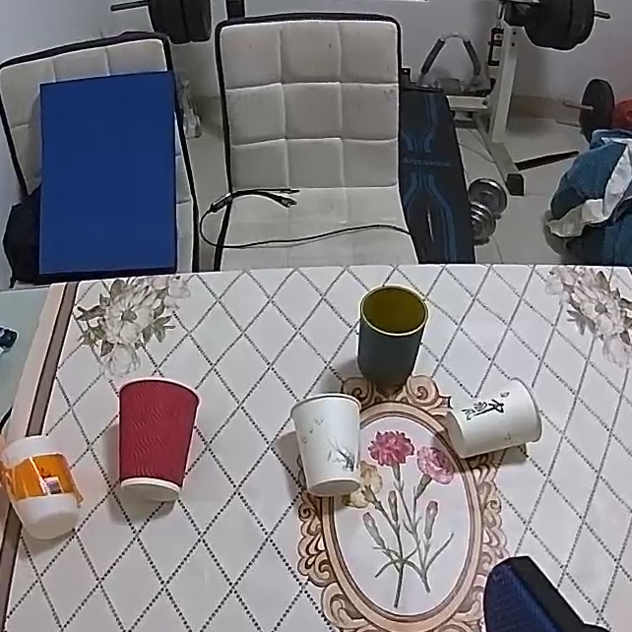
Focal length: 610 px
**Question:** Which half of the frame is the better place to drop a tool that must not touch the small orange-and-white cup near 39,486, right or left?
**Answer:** Right.

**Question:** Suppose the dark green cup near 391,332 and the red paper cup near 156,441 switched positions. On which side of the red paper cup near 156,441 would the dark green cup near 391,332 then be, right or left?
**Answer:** Left.

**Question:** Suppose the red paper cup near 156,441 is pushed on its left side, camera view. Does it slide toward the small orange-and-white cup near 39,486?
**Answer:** No.

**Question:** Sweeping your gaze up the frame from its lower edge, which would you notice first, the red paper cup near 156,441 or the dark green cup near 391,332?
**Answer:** The red paper cup.

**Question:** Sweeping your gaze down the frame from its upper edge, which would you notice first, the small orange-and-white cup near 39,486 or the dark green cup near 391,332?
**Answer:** The dark green cup.

